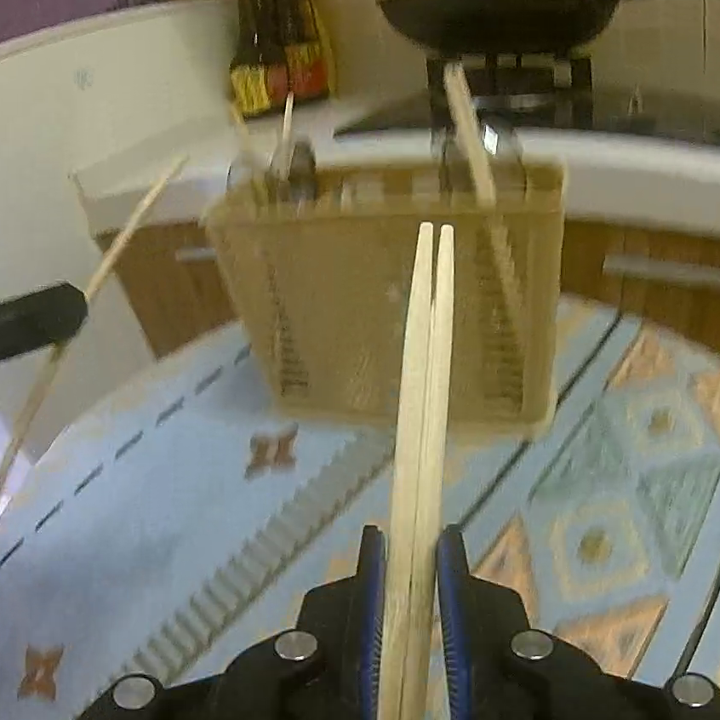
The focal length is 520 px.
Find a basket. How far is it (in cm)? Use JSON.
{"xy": [319, 279], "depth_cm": 25.8}
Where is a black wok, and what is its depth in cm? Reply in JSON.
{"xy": [503, 14], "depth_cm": 44.5}
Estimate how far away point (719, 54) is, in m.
0.631
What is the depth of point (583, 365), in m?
0.348
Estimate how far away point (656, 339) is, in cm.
36.1
